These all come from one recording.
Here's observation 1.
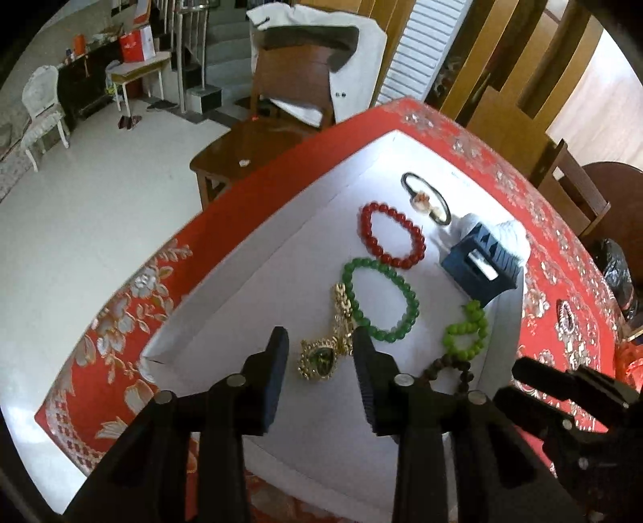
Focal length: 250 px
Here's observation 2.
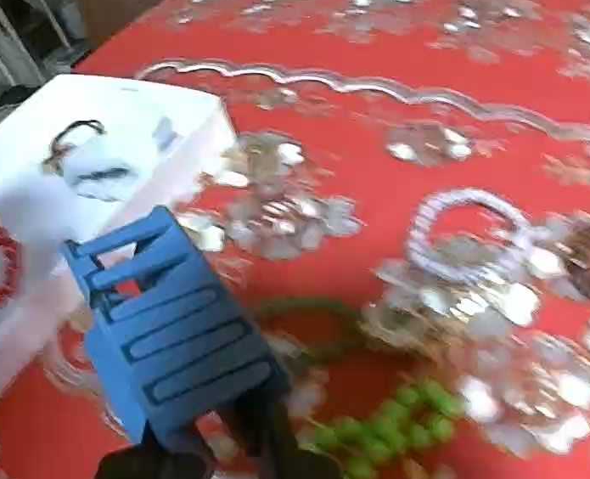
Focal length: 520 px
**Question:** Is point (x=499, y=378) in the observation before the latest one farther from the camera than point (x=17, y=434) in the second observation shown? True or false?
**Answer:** False

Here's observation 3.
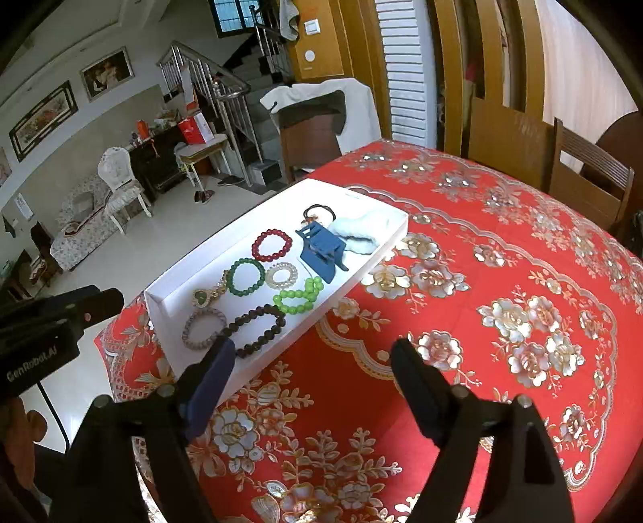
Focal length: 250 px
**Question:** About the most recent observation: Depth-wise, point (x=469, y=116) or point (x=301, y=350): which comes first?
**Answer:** Point (x=301, y=350)

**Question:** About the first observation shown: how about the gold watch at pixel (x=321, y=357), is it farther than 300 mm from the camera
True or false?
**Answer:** False

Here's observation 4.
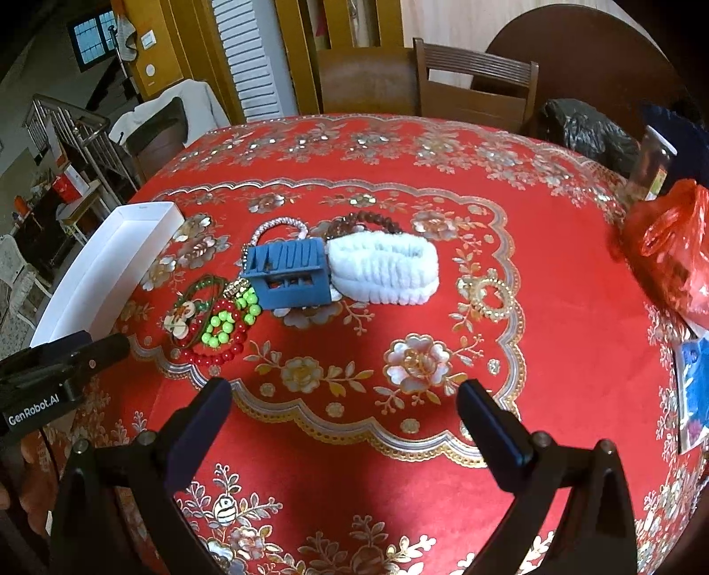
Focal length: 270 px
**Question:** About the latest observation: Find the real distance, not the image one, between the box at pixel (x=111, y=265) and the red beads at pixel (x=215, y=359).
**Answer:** 284 mm

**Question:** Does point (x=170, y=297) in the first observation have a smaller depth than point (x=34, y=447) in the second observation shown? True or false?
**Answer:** True

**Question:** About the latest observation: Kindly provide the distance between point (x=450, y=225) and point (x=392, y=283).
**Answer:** 119 mm

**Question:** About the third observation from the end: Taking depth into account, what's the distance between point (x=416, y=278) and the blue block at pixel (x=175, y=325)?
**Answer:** 159 mm

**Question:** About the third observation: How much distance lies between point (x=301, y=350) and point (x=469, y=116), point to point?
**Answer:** 1094 mm

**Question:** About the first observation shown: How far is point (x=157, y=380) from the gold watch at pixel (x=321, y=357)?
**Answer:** 93 mm

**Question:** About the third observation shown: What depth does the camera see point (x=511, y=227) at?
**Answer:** 302 mm

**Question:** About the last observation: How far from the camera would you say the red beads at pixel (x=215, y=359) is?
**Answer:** 201 mm

